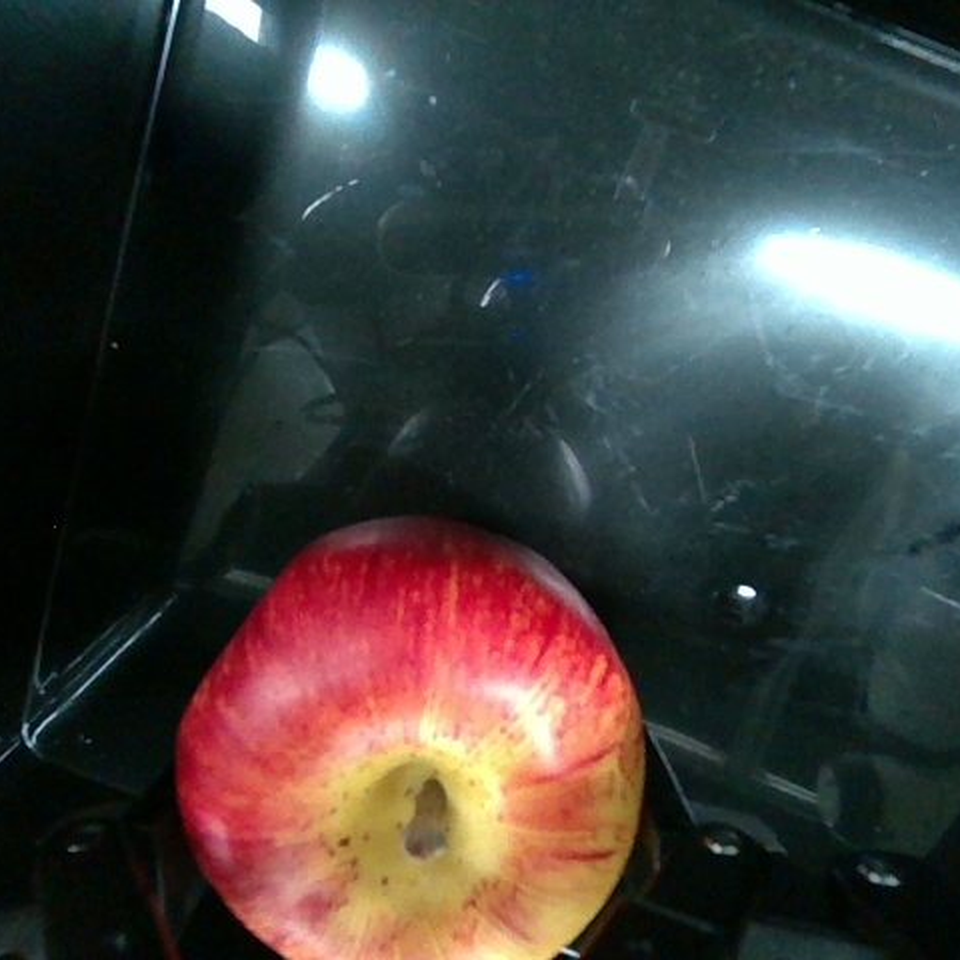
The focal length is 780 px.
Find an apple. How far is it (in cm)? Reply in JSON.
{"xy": [413, 747], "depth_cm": 10.9}
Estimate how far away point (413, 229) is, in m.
0.152
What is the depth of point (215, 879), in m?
0.119
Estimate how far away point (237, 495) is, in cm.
17.1
